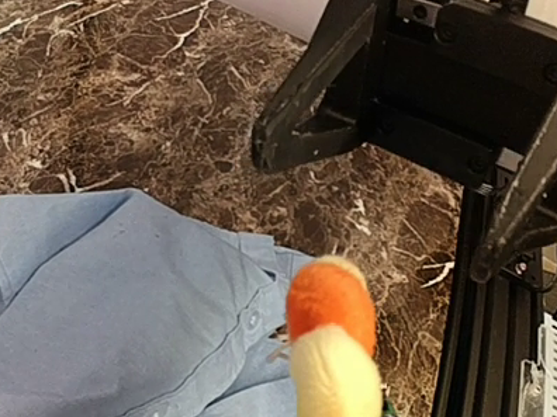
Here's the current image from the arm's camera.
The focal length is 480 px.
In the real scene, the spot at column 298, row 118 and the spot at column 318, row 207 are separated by 12 inches, point to point.
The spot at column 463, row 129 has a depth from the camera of 7 inches.
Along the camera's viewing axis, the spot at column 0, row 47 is 18 inches out.
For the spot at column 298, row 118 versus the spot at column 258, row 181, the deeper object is the spot at column 258, row 181.
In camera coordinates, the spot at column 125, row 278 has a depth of 9 inches.
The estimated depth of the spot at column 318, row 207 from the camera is 18 inches.
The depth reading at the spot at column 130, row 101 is 18 inches.
